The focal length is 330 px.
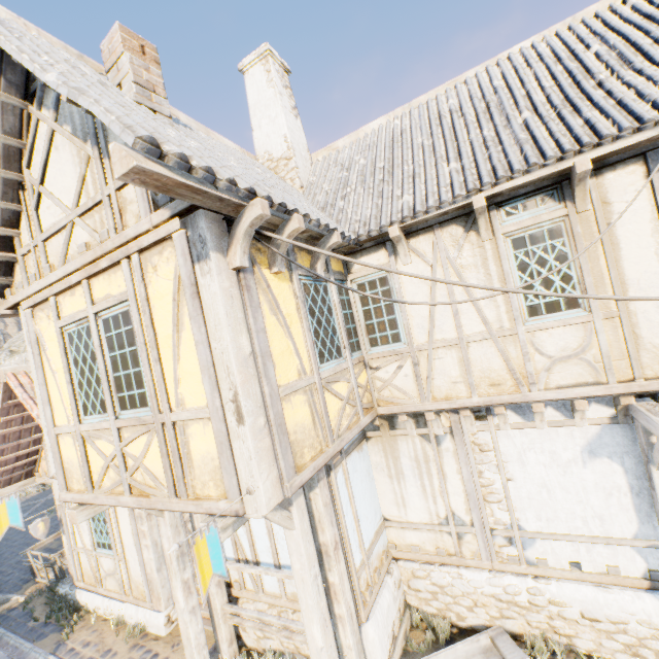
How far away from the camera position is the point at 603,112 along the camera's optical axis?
411 cm

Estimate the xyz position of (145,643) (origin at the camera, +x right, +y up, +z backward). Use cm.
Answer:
(-391, -667, -701)

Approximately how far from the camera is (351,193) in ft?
20.8

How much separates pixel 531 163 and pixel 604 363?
2.75 m

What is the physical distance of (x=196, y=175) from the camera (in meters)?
2.63

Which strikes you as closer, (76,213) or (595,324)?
(76,213)

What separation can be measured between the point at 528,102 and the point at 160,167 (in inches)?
222

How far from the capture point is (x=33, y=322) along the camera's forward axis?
4.85 m

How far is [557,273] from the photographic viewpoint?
448 cm

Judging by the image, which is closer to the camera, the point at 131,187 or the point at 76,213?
the point at 131,187

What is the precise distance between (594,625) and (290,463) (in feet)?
18.0

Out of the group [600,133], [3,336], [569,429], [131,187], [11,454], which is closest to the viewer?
[131,187]

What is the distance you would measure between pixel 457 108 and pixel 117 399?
7322mm

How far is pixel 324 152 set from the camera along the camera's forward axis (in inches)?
317

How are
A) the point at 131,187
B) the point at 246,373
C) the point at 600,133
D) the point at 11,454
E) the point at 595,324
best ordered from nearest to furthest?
1. the point at 246,373
2. the point at 131,187
3. the point at 600,133
4. the point at 595,324
5. the point at 11,454

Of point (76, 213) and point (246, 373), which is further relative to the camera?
point (76, 213)

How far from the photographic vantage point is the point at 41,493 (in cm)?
1994

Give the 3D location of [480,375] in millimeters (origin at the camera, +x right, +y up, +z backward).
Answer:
(2300, -699, -5023)

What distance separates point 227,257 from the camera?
11.0 feet

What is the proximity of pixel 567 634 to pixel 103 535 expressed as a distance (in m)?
9.78

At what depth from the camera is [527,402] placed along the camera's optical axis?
15.5 ft

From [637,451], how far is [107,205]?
25.1 feet

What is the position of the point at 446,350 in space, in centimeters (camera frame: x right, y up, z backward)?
(185, -33, -522)
